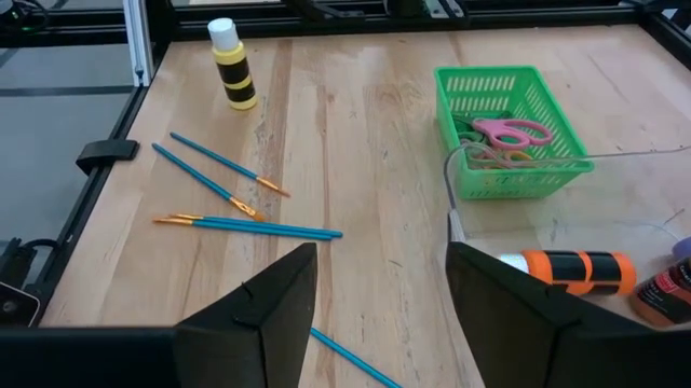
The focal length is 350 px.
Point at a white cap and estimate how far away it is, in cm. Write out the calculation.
Location: (221, 26)
Opposite edges: (210, 38), (235, 30)
Span in pixels = sqrt((235 - 210)^2 + (38 - 30)^2) = 26 px
True span ≈ 2.7 cm
Depth = focal length * true span / span in pixels = 350 * 2.7 / 26 = 36.3 cm
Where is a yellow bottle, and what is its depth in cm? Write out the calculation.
Location: (229, 47)
Opposite edges: (218, 68), (246, 60)
Span in pixels = sqrt((246 - 218)^2 + (68 - 60)^2) = 29 px
True span ≈ 3.2 cm
Depth = focal length * true span / span in pixels = 350 * 3.2 / 29 = 38.6 cm
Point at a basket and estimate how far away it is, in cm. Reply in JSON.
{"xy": [481, 92], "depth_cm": 39.6}
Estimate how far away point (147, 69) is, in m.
0.46
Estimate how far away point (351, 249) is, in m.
0.31
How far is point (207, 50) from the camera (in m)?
0.51
